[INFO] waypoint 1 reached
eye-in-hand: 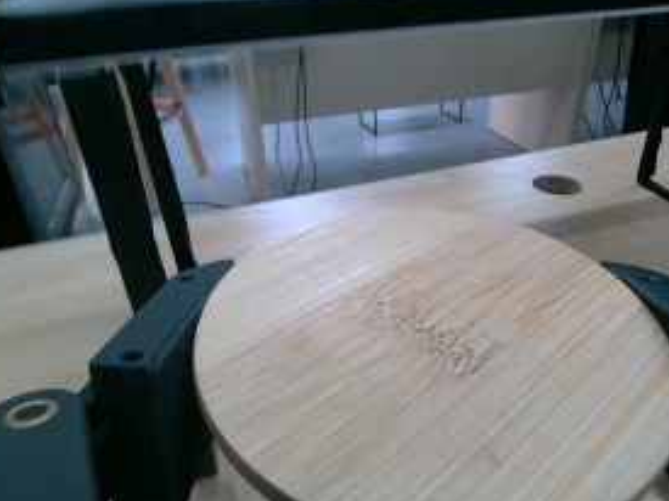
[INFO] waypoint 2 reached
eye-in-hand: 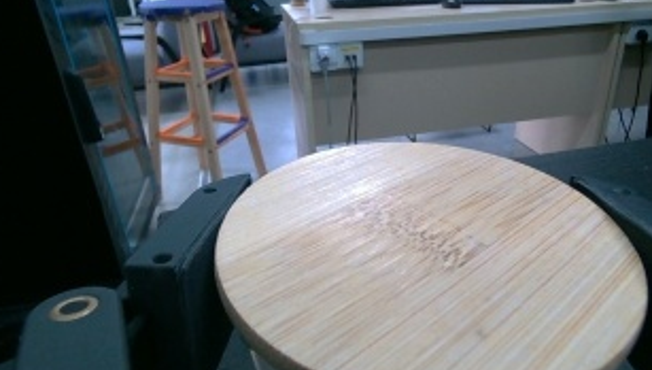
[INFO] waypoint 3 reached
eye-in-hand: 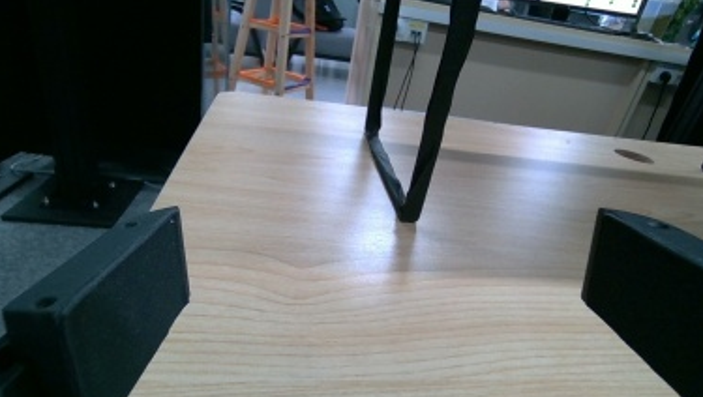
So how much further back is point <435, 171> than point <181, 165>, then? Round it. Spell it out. seven centimetres
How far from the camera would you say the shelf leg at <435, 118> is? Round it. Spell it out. twenty-two centimetres
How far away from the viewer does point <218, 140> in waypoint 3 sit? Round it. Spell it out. thirty-five centimetres
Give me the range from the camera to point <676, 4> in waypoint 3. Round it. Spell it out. one hundred ninety-one centimetres
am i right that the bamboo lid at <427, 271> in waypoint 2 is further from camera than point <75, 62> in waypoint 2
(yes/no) no
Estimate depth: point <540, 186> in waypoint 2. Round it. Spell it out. nine centimetres
